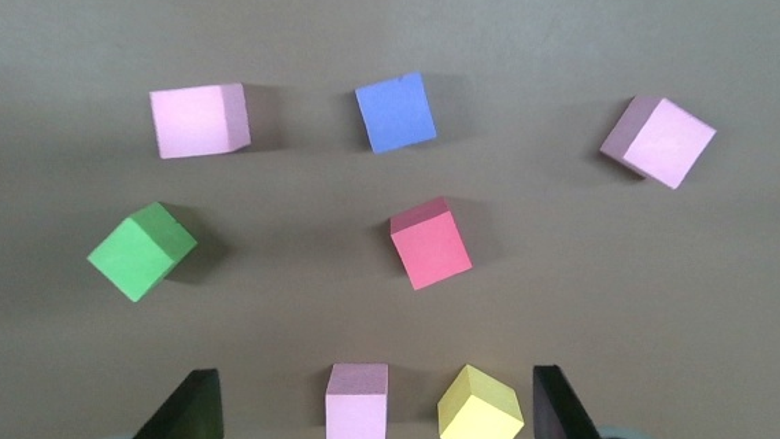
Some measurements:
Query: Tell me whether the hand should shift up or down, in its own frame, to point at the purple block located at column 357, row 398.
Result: down
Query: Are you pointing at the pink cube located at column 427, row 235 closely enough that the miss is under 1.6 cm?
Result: no
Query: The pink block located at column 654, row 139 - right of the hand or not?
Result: yes
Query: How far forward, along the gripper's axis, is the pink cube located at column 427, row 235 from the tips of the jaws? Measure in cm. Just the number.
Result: 32.3
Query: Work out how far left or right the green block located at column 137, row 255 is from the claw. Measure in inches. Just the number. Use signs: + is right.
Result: -9.5
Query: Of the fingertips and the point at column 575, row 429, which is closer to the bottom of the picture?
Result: the point at column 575, row 429
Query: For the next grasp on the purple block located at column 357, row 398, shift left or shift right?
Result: left
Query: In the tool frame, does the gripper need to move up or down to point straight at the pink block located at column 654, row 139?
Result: up
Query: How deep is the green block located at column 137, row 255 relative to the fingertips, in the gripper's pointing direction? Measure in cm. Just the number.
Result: 32.5
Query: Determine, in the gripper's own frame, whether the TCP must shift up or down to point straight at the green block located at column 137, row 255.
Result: down
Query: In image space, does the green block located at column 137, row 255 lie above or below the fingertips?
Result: above
